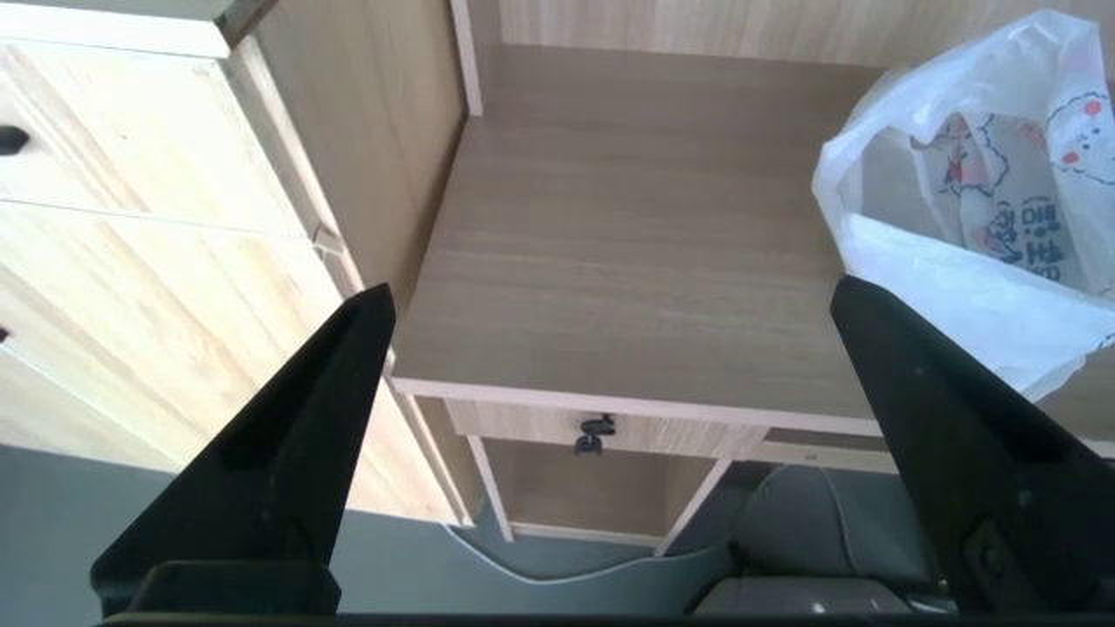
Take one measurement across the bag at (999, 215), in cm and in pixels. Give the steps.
True size ~ 27.0 cm
Edge pixels: (935, 60), (1067, 381)
Size in pixels = sqrt((1067 - 935)**2 + (381 - 60)**2) = 347 px
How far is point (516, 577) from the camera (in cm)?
103.6
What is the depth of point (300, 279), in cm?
42.6
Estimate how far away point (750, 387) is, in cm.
45.2
